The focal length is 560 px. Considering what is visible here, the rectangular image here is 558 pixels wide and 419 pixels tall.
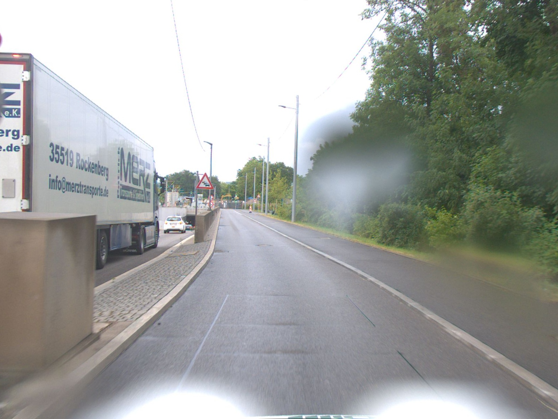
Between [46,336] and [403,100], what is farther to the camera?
[403,100]

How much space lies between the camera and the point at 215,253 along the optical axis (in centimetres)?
1892

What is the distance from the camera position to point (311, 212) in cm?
4772

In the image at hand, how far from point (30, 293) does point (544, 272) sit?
37.1ft

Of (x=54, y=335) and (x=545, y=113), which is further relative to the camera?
(x=545, y=113)

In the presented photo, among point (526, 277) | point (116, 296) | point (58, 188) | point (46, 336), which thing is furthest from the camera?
point (526, 277)

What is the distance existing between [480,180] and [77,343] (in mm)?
17054

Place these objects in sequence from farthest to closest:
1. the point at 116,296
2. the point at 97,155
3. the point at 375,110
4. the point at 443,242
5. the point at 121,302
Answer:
the point at 375,110 > the point at 443,242 > the point at 97,155 > the point at 116,296 > the point at 121,302

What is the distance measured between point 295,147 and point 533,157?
3584cm

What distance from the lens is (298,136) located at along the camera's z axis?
51244mm

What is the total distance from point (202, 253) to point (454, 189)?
420 inches

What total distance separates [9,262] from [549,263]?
37.2 ft

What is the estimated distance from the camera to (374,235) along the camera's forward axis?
28.2 metres

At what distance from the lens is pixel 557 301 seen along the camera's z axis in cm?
901

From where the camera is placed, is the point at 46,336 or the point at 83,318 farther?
the point at 83,318

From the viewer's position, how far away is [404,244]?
73.0ft

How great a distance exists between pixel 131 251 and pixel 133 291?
9.76m

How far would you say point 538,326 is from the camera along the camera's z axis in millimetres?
7147

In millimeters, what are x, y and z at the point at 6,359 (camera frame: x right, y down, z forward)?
(-2268, 1192, 4812)

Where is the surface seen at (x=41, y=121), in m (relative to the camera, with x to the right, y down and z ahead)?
(-4.25, -1.50, 10.28)

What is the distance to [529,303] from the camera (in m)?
8.93

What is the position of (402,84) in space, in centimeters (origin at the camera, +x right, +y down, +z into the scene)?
(684, -660, 3087)

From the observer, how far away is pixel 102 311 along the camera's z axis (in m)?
8.28
